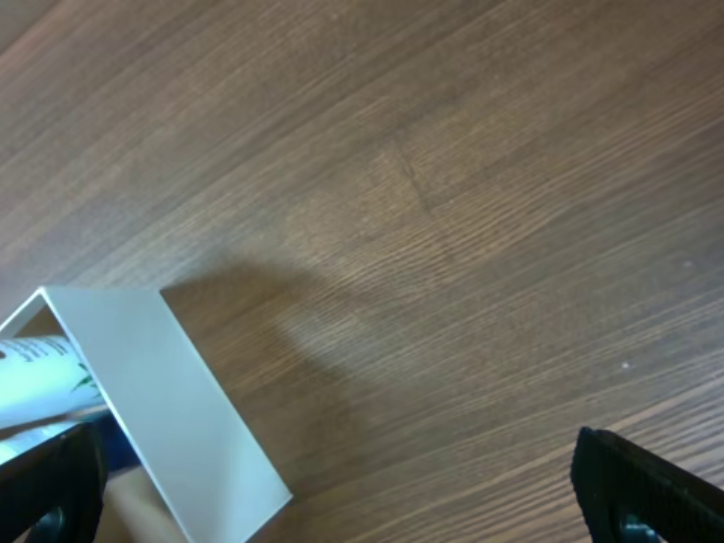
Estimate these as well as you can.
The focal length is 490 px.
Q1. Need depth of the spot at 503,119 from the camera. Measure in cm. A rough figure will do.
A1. about 32cm

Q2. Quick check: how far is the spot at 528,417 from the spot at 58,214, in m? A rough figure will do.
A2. about 0.40m

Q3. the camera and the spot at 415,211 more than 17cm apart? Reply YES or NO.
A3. YES

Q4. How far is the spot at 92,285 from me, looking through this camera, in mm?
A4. about 394mm

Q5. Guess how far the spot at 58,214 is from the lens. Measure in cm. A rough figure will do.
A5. about 41cm

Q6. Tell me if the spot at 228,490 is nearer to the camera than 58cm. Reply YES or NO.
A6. YES

